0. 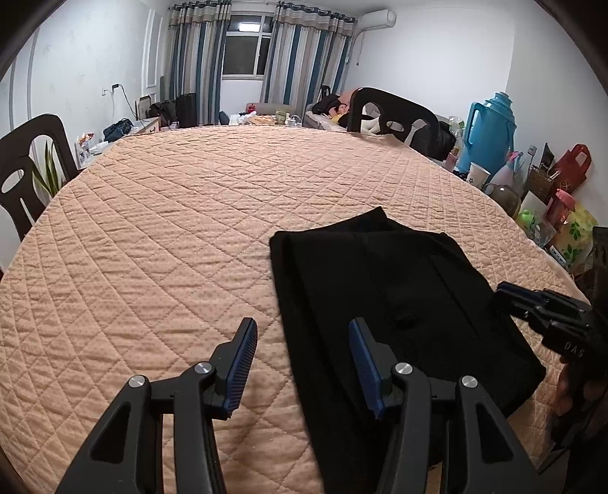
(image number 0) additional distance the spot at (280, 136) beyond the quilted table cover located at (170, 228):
27.9 centimetres
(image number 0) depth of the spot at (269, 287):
17.5 centimetres
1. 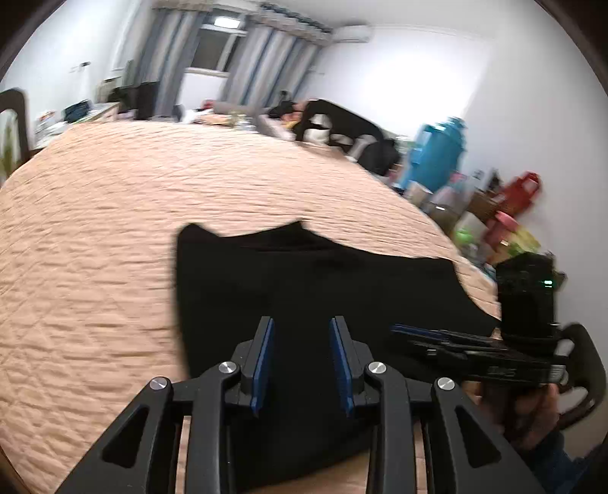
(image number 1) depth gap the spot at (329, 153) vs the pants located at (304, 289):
50.4 centimetres
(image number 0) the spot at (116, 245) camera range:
17.8 centimetres
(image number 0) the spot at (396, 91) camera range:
244.2 centimetres
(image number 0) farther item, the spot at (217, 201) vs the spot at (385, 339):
The spot at (217, 201)
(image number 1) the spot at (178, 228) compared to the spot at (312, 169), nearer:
The spot at (178, 228)
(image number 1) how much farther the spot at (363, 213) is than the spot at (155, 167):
14.6 centimetres
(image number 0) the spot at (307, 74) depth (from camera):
321.2 centimetres
